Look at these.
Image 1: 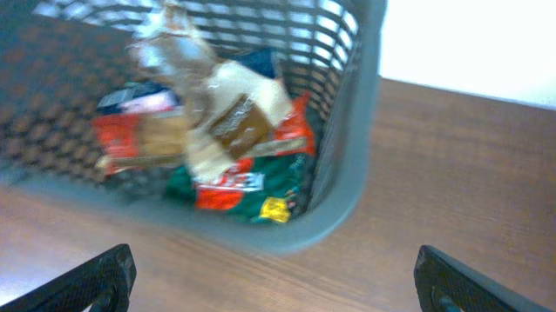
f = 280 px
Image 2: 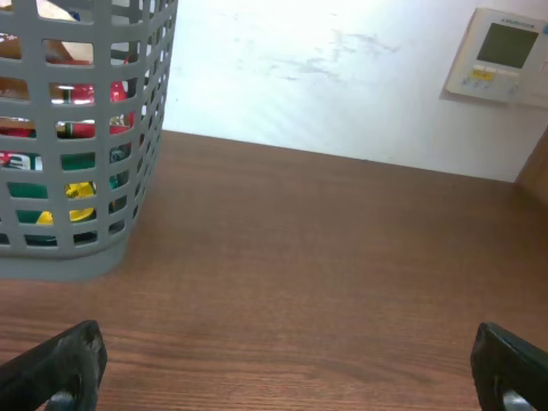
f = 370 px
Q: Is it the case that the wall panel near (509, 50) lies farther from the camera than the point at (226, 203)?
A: Yes.
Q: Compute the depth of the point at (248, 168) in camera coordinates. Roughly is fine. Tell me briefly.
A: Somewhere near 21 inches.
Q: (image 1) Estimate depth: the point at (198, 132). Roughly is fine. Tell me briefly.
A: The depth is 16 inches.
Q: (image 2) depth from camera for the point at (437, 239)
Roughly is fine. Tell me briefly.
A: Maybe 18 inches.
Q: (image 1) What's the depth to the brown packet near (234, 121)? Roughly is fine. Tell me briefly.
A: 16 inches or so.
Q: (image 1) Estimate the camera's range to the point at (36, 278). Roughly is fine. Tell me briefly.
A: 18 inches.
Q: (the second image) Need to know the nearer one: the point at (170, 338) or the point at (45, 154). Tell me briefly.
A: The point at (45, 154) is in front.
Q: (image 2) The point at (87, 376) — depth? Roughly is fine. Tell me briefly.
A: 4 inches.
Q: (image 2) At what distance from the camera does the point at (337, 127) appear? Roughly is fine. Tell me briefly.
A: About 24 inches.
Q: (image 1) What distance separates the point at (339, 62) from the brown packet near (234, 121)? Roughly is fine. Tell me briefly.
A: 7 inches
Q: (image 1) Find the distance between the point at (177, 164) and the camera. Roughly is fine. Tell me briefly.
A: Close to 18 inches.
